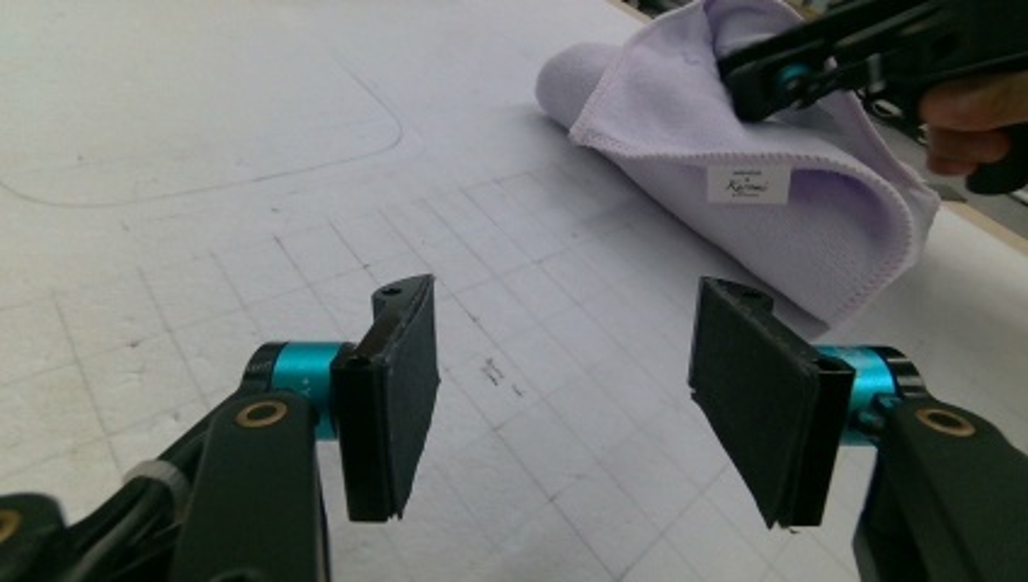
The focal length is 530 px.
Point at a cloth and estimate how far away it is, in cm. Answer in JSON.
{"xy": [779, 183], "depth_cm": 20.8}
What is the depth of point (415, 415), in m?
0.084
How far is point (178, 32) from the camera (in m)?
0.250
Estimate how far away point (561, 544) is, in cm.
13.0
